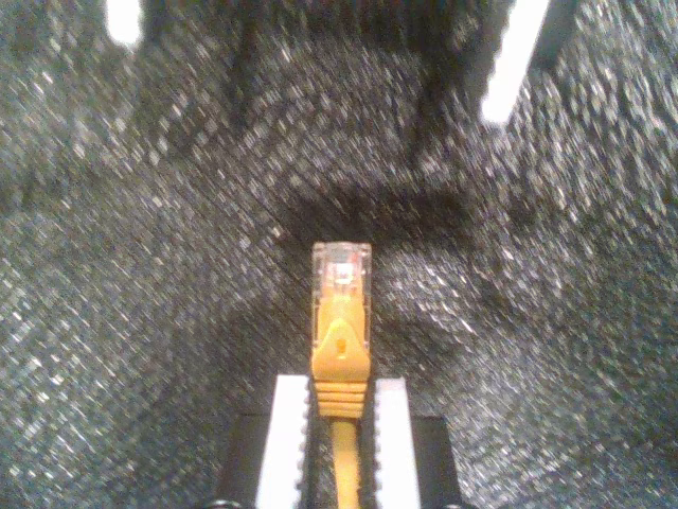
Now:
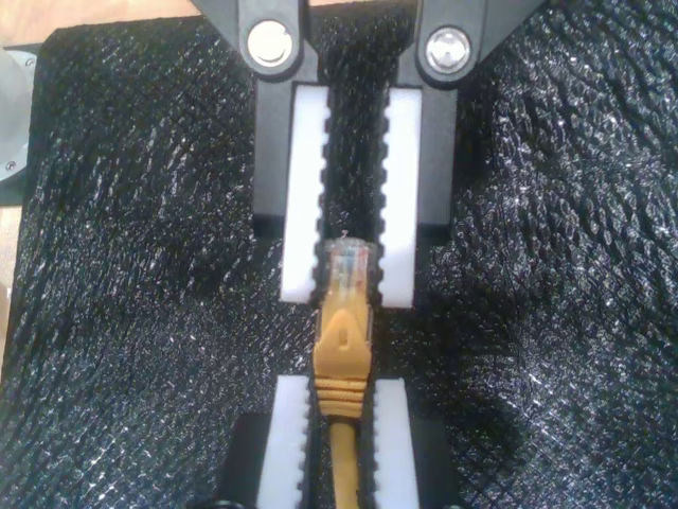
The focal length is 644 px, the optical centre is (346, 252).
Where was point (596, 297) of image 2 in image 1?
[571, 177]
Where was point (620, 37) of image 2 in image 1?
out of view
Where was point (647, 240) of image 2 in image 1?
[625, 123]
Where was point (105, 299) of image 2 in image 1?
[71, 158]
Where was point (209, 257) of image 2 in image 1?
[183, 119]
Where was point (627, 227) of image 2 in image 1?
[607, 109]
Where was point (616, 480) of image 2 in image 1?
[574, 347]
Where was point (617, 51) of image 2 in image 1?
out of view
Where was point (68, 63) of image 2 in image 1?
out of view
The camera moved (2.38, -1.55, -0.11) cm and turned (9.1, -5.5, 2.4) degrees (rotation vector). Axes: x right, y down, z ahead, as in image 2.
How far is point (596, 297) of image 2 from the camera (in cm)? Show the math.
Same point in image 1: (571, 177)
Lens distortion: small
With the camera's turn undone = (571, 177) rotated by (-9.1, 5.5, -2.4) degrees = (640, 268)
Parallax in x = 640 - 596 = 44 px
Pixels from centre = 640 - 346 = 294 px
Depth = (focal length · move right - pixels from centre · move ahead) / parallax = (644 · 2.38 - 294 · (-0.11)) / 44 = (1532.72 - (-32.34)) / 44 = 1565.06 / 44 = 35.6 cm
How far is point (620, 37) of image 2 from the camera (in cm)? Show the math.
Same point in image 1: out of view, so can't triangulate
Depth ≈ 39.1 cm
